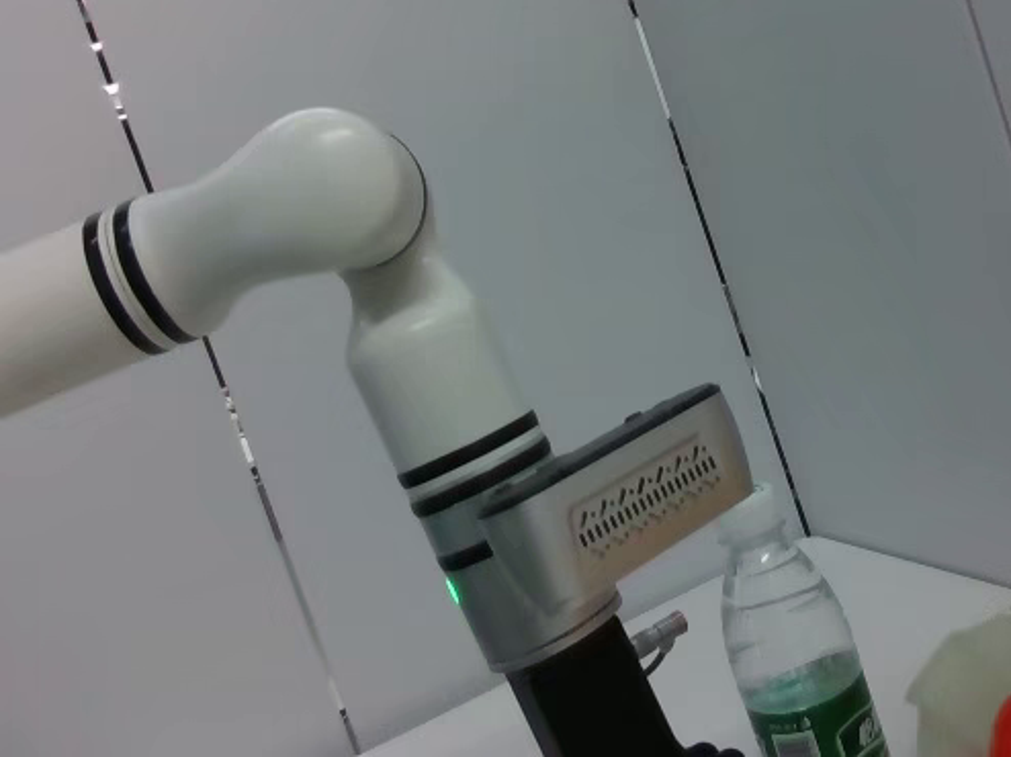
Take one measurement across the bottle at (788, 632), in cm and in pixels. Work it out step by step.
Physical size ≈ 5.9 cm
Edges: (727, 653), (844, 614)
Size in the image = √((844 - 727)² + (653 - 614)²) = 123 px
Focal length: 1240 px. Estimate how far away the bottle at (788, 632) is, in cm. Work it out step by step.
Depth = focal length · physical size / size in the image = 1240 · 5.9 / 123 = 59.5 cm
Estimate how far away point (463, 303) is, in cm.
47.8
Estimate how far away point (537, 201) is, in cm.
100.4
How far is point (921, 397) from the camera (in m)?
0.854
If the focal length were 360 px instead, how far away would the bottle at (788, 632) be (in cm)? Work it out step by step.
Depth = focal length · physical size / size in the image = 360 · 5.9 / 123 = 17.3 cm
